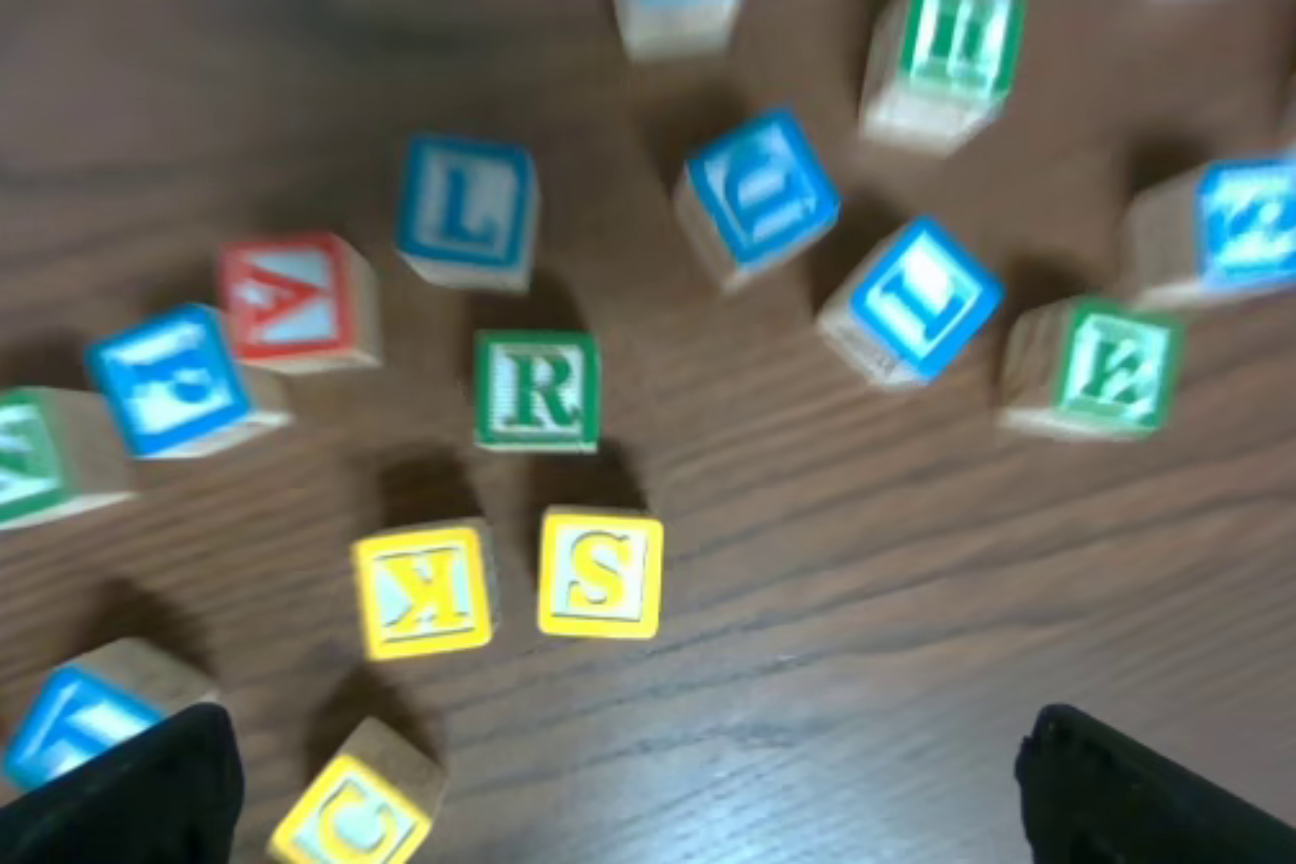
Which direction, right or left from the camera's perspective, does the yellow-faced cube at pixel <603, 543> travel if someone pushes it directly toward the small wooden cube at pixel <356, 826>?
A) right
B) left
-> B) left
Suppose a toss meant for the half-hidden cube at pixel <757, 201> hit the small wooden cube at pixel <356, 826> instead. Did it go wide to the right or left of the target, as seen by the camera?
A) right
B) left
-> B) left
